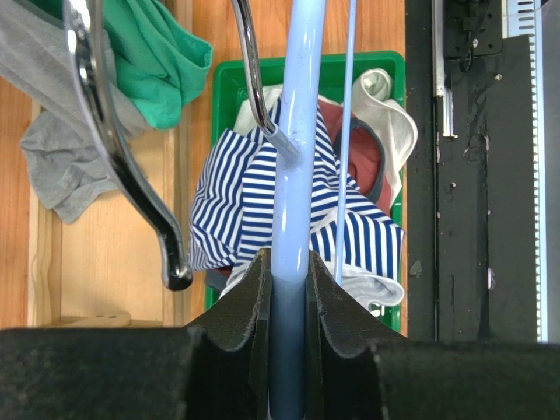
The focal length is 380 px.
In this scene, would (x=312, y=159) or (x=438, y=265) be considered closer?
(x=312, y=159)

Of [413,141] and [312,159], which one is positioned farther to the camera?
[413,141]

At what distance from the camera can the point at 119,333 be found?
3.4cm

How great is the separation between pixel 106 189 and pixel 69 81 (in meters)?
0.21

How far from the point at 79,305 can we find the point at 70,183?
19.3 centimetres

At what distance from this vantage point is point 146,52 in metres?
0.41

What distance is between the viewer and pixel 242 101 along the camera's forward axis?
0.55m

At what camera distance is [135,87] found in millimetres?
474

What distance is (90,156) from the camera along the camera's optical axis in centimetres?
57.5

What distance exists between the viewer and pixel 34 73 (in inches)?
15.03

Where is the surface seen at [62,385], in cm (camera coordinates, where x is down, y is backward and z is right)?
(1.4, -3.1, -1.8)

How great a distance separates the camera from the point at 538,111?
18.42 inches

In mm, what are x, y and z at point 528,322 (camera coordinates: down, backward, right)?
(142, -460, 312)

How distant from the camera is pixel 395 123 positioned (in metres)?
0.45

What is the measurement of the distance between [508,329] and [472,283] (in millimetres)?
71

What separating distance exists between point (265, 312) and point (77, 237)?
61.2 cm

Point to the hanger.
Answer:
(297, 105)

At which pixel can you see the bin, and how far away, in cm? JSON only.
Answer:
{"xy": [370, 63], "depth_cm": 46.9}

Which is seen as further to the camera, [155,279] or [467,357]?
[155,279]
